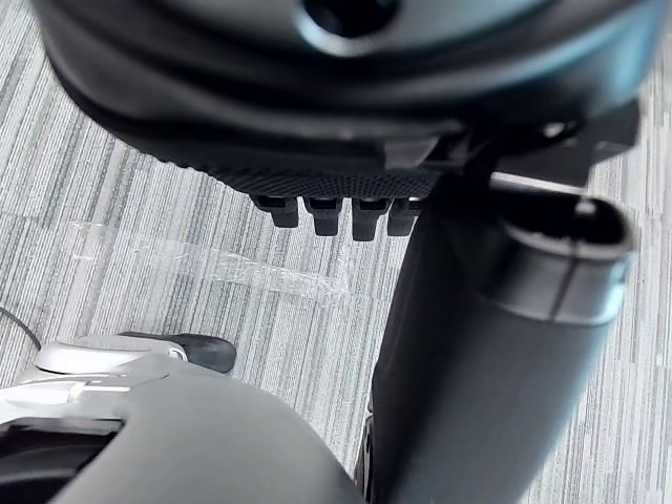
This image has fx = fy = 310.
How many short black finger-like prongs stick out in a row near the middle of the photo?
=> Four
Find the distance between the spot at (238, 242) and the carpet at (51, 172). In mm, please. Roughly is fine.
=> 304 millimeters
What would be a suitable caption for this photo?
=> Black and grey robot parts seen from above a striped grey floor.
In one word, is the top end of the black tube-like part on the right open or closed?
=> Open
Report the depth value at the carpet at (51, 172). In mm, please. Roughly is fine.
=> 496 millimeters
